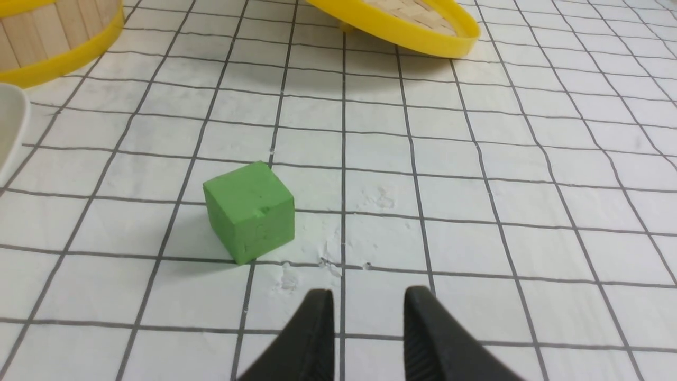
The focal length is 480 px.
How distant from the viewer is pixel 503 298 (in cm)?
25.4

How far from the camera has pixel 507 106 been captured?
388 millimetres

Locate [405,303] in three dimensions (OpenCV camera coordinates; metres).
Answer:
(0.013, 0.025, 0.113)

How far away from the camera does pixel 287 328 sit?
0.313ft

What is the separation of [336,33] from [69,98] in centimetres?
23.0

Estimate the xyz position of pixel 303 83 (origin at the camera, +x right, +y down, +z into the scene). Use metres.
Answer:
(-0.036, -0.092, 0.383)

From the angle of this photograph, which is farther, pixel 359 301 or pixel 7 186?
pixel 7 186

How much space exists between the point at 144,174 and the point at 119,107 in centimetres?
7.5

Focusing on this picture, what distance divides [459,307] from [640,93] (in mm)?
304

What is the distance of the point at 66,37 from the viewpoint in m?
0.346

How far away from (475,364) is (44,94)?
1.193 feet

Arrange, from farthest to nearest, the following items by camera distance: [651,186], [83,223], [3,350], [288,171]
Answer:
1. [651,186]
2. [288,171]
3. [83,223]
4. [3,350]

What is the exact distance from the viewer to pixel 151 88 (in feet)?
1.167

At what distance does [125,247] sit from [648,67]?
47.7 centimetres

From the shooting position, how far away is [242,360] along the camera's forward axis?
216mm

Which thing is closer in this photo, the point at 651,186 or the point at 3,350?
the point at 3,350

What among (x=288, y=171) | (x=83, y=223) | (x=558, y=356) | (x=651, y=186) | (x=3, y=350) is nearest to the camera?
(x=3, y=350)

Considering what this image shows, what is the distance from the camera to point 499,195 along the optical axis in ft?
1.020

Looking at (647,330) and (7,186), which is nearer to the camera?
(647,330)

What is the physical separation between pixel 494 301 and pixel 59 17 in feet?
1.120

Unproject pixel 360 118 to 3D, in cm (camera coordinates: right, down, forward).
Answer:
(0.9, -6.0, 35.7)

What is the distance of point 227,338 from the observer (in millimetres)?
223

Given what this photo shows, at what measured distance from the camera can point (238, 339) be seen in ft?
0.731
